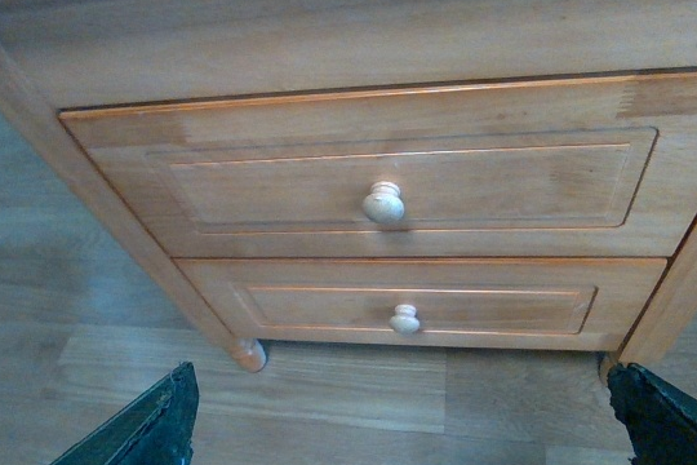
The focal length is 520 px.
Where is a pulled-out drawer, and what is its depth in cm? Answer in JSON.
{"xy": [461, 302], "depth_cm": 42.6}
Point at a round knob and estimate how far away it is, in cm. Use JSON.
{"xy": [383, 206], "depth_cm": 30.4}
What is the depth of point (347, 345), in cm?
64.6
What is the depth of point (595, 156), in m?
0.278
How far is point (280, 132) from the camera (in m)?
0.290
